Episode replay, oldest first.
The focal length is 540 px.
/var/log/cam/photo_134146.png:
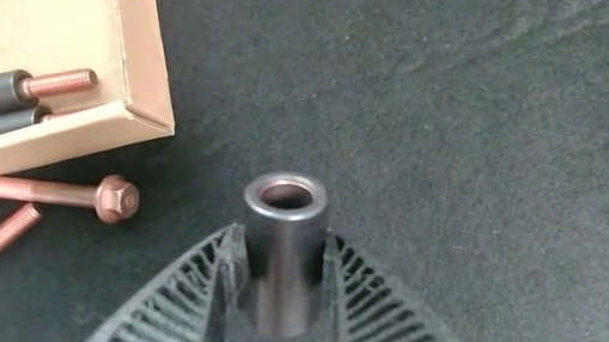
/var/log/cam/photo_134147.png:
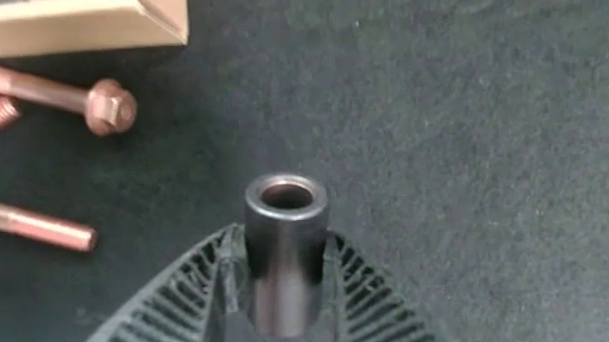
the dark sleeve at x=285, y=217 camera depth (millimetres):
118
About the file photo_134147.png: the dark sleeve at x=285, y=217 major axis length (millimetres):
42
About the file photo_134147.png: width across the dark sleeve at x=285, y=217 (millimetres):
17
